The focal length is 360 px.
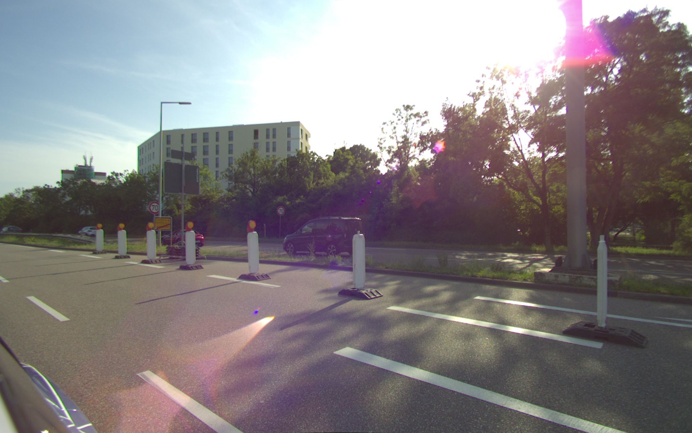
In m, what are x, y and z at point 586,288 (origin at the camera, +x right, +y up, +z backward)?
(4.83, -1.39, -7.06)

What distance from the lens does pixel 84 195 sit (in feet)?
215

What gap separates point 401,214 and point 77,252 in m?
23.0

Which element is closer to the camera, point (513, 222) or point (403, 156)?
point (513, 222)

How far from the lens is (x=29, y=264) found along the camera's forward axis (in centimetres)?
1408

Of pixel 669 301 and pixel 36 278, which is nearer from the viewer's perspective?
pixel 669 301

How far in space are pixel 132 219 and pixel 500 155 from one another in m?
58.3

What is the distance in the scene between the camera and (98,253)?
1800cm

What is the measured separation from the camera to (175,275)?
33.8ft

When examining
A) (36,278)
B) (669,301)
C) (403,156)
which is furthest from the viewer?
(403,156)

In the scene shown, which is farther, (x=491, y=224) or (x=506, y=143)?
(x=491, y=224)

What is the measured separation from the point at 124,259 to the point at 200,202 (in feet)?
98.8

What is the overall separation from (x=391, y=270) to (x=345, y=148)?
50.8m

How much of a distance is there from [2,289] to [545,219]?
93.3ft

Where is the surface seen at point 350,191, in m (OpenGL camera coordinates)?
(0.79, 1.95, -29.84)

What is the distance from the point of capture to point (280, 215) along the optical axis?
1154 inches

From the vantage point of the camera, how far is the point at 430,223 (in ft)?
97.6

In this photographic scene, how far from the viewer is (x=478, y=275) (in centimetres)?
861

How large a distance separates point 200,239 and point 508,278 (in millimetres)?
20040

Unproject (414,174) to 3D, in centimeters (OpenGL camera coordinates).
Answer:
(706, 378, -3449)

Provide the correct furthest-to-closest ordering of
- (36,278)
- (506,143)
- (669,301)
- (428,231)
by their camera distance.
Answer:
(428,231)
(506,143)
(36,278)
(669,301)

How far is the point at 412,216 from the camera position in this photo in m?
30.9

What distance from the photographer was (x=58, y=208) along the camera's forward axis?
7109 centimetres
